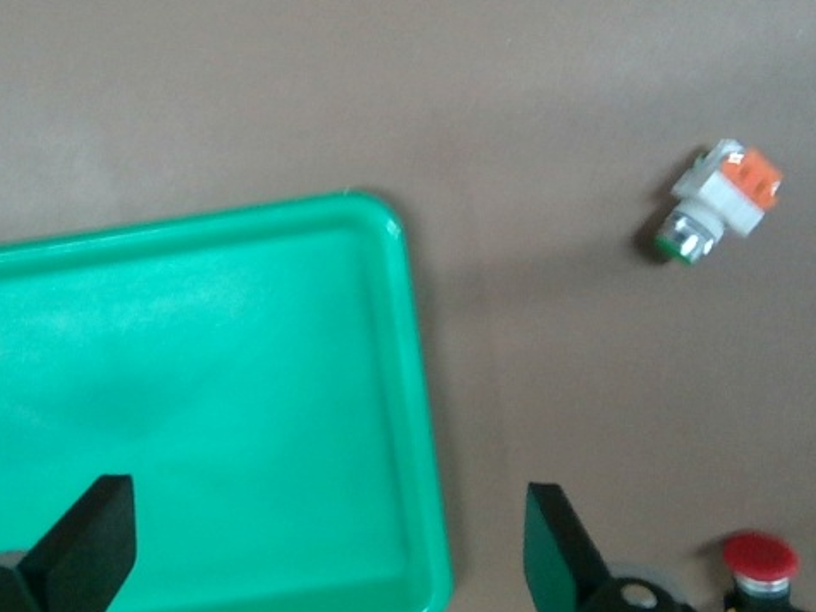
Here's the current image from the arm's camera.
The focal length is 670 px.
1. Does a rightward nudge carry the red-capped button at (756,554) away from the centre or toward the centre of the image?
away from the centre
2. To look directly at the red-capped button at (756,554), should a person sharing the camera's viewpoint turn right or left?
right
